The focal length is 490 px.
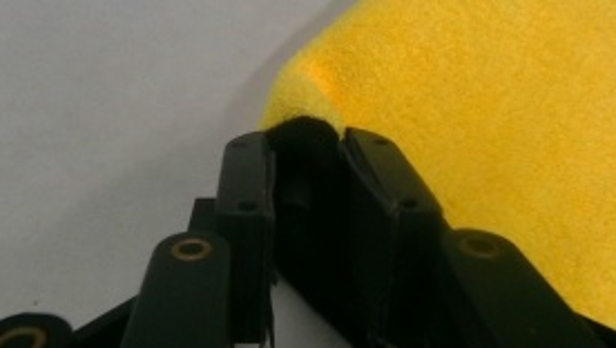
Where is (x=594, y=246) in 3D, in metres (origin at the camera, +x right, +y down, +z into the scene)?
(0.066, 0.017, 0.120)

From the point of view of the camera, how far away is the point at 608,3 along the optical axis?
16.7 cm

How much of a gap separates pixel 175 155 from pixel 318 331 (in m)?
0.053

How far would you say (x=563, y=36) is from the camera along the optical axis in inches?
6.15

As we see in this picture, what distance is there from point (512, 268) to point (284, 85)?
0.069 metres

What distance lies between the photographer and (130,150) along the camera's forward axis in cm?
11.4

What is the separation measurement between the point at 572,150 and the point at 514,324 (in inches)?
3.62

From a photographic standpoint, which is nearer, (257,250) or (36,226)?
(257,250)

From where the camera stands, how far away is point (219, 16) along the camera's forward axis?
135 millimetres

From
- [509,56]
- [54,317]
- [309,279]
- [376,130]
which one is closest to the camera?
[54,317]

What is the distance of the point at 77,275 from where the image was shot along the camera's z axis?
0.333 feet

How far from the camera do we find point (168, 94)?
0.400 ft

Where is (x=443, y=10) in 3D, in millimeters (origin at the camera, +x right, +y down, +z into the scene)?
(40, -49, 147)

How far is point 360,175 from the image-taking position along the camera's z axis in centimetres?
8.7

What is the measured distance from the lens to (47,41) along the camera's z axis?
0.117 m

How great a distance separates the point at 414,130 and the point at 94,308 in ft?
0.280

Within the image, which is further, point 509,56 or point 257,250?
point 509,56

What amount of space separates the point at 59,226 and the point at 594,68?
0.510 feet

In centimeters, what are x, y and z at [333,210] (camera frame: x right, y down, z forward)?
(0.5, 0.7, 9.5)

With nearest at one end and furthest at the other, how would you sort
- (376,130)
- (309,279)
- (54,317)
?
(54,317) → (309,279) → (376,130)

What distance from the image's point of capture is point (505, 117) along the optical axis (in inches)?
5.35
